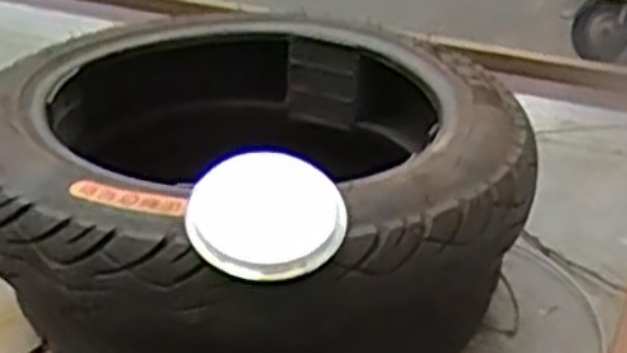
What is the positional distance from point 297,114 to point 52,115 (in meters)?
0.21

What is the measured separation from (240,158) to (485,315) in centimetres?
25.8

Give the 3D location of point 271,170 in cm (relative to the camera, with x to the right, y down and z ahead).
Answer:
(-2.1, -0.3, 51.8)

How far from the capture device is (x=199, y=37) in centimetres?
75.1

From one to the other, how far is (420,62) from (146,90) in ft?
0.66

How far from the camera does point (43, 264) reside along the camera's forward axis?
20.62 inches

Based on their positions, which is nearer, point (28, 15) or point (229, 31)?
point (229, 31)

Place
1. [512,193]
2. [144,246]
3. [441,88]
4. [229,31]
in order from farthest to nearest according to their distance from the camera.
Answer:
1. [229,31]
2. [441,88]
3. [512,193]
4. [144,246]

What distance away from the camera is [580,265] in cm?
75.9

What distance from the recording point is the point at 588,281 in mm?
741

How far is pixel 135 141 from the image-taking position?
73.8cm

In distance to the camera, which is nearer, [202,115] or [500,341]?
[500,341]

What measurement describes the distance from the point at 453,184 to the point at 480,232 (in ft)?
0.12

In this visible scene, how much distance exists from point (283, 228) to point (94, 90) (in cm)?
25.7

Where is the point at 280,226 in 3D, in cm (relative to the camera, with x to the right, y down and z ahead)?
(-1.6, 2.5, 50.2)

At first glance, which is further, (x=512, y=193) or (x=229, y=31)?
(x=229, y=31)

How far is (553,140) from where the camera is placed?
96.9 centimetres

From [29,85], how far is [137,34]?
0.11 m

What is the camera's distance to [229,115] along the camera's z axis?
783 millimetres

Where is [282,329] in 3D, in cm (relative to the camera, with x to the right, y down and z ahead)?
(-1.7, 8.2, 54.4)

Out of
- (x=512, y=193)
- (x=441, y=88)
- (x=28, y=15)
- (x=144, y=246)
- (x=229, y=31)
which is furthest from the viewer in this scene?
(x=28, y=15)

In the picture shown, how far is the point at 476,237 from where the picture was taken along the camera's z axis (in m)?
0.57

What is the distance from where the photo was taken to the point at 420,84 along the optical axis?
2.313ft
